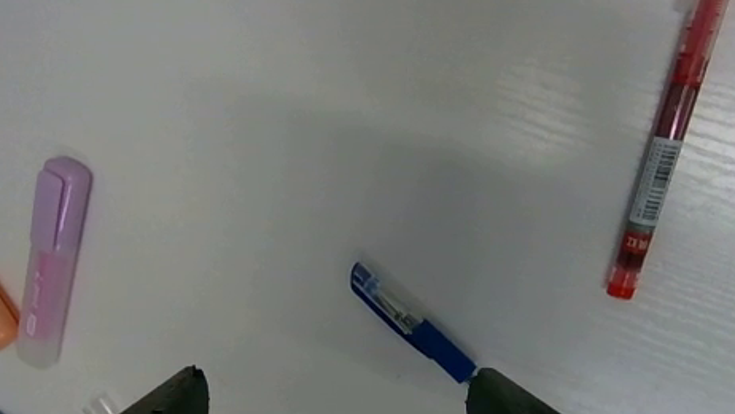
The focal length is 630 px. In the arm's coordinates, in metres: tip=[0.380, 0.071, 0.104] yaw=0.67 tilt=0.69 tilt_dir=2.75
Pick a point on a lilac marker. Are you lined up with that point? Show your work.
Lilac marker: pixel (59, 203)
Where the gripper would land, going straight down: (447, 273)
Offset right in the picture ≈ -0.186 m
Offset up in the picture ≈ 0.023 m
Picture right, in the arm's axes = (cos(yaw), sin(yaw)) = (cos(0.67), sin(0.67)) = (0.784, 0.621)
Picture up, in the arm's axes = (-sin(yaw), cos(yaw)) = (-0.621, 0.784)
Move = offset right × picture right + offset up × picture up = -0.186 × (0.784, 0.621) + 0.023 × (-0.621, 0.784) = (-0.160, -0.097) m
Goal = tip + move = (0.380, 0.071) + (-0.160, -0.097) = (0.220, -0.026) m
Distance to move = √((-0.160)² + (-0.097)²) = 0.187 m
Lined up (within 0.02 m)? 0.187 ≥ 0.02, so no
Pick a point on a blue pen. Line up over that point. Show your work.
Blue pen: pixel (381, 295)
Where the gripper would land, going straight down: (447, 273)
Offset right in the picture ≈ -0.026 m
Offset up in the picture ≈ -0.011 m
Picture right, in the arm's axes = (cos(yaw), sin(yaw)) = (cos(0.67), sin(0.67)) = (0.784, 0.621)
Picture up, in the arm's axes = (-sin(yaw), cos(yaw)) = (-0.621, 0.784)
Move = offset right × picture right + offset up × picture up = -0.026 × (0.784, 0.621) + (-0.011) × (-0.621, 0.784) = (-0.014, -0.025) m
Goal = tip + move = (0.380, 0.071) + (-0.014, -0.025) = (0.366, 0.046) m
Distance to move = √((-0.014)² + (-0.025)²) = 0.029 m
Lined up already (within 0.02 m)? 0.029 ≥ 0.02, so no
